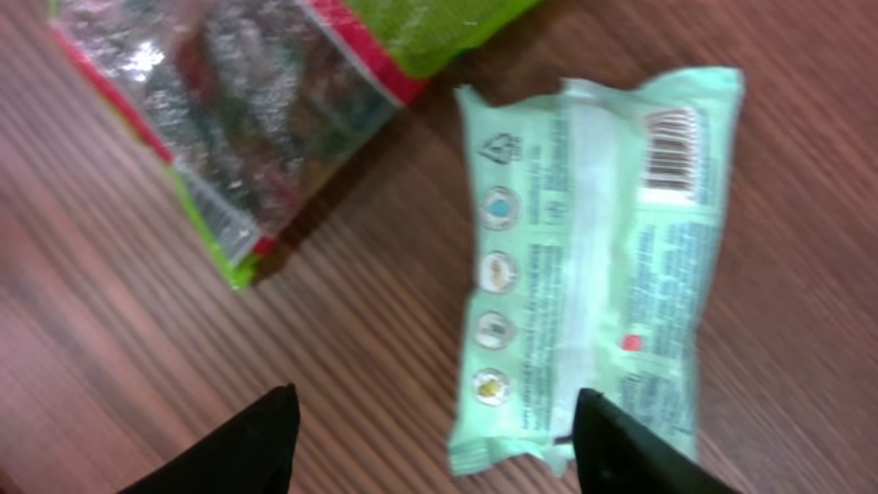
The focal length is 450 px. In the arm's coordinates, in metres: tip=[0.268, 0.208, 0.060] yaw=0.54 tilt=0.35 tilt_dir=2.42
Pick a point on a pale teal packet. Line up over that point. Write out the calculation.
Pale teal packet: at (601, 159)
Going straight down, the gripper lands at: (456, 321)
Error right in the picture ≈ 0.043 m
Error up in the picture ≈ 0.056 m
Picture right, in the arm's axes = (cos(yaw), sin(yaw)) = (cos(0.54), sin(0.54)) = (0.858, 0.514)
Picture up, in the arm's axes = (-sin(yaw), cos(yaw)) = (-0.514, 0.858)
Move = error right * picture right + error up * picture up = 0.043 * (0.858, 0.514) + 0.056 * (-0.514, 0.858) = (0.008, 0.070) m
Goal = tip + move = (0.268, 0.208) + (0.008, 0.070) = (0.276, 0.278) m
Length of the move = sqrt(0.008^2 + 0.070^2) = 0.070 m
Already lined up (within 0.02 m)? 0.070 >= 0.02, so no
